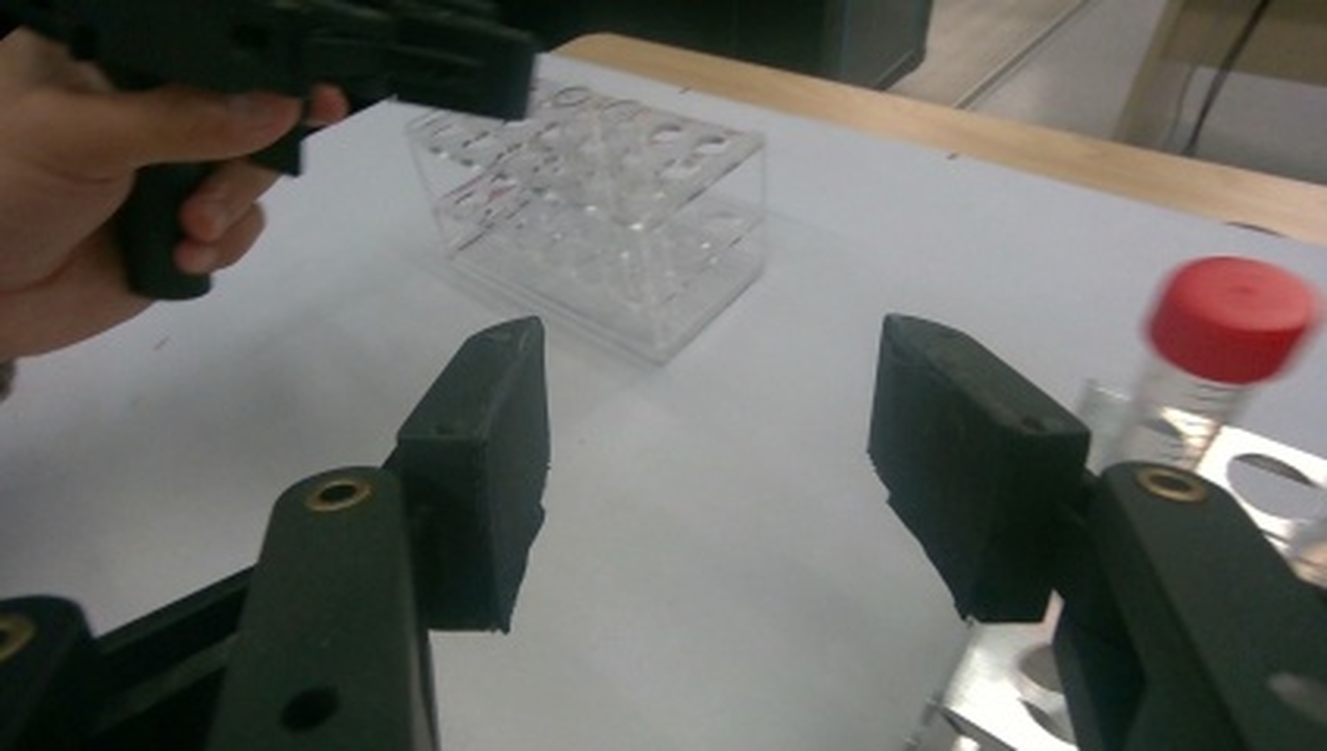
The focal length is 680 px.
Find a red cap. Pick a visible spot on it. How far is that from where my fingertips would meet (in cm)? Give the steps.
Where the fingertips would meet: at (716, 414), depth ≈ 11.2 cm
Red cap: at (1237, 308), depth ≈ 10.7 cm
Ahead = object depth − fingertip depth = 10.7 − 11.2 = -0.5 cm
Right of the fingertips ≈ 8.2 cm
Down from the fingertips ≈ -1.7 cm
Distance = √(ahead² + right² + down²) = √((-0.5)² + 8.2² + (-1.7)²) = 8.4 cm
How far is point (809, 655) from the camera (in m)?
0.206
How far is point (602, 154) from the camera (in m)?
0.294
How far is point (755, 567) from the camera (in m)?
0.227
